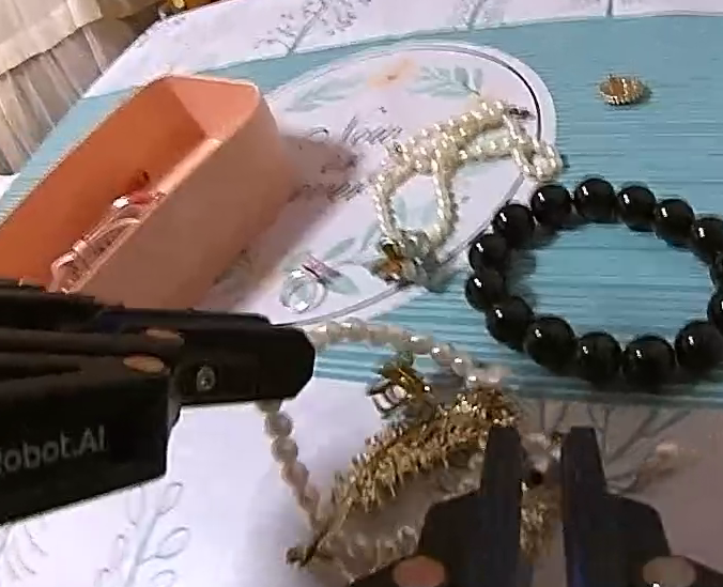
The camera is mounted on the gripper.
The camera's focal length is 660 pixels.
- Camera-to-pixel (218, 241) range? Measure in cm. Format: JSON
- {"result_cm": 28}
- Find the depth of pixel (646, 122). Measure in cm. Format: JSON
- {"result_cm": 24}
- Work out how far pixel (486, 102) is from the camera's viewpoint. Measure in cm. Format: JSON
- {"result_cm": 29}
